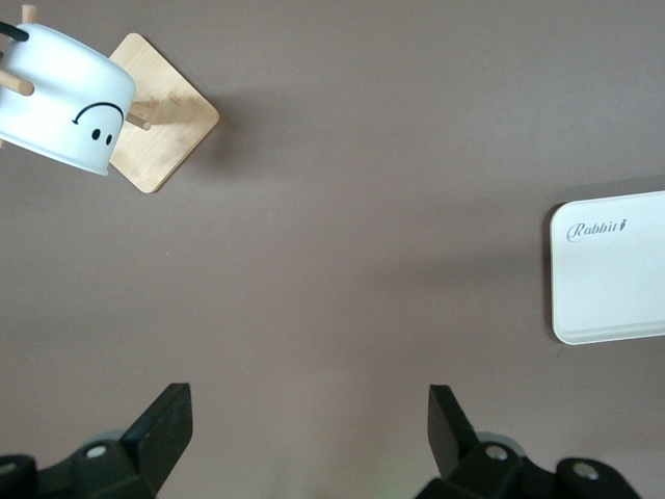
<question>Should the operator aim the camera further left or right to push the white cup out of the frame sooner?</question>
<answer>right</answer>
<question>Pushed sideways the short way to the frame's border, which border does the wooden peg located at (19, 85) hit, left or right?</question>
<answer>left</answer>
